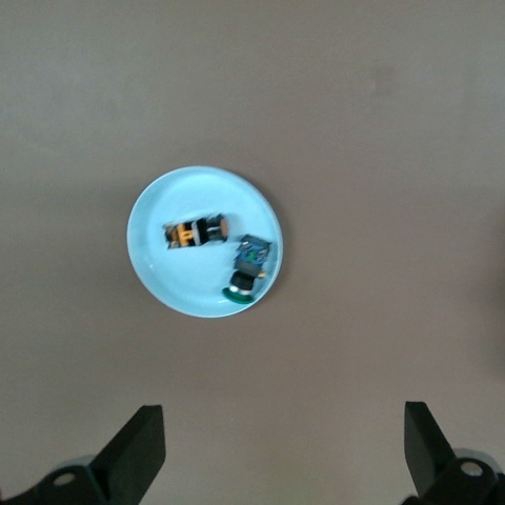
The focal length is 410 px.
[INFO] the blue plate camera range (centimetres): 51
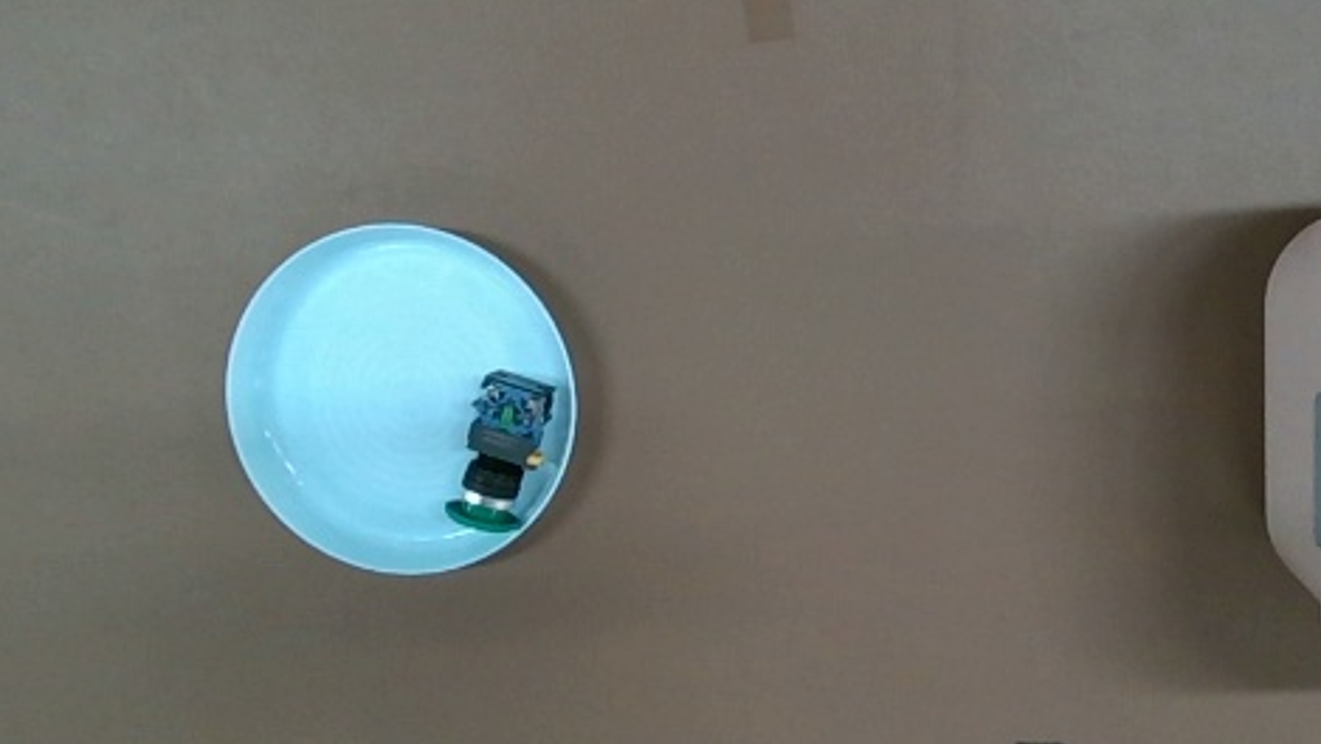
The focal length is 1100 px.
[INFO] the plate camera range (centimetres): 58
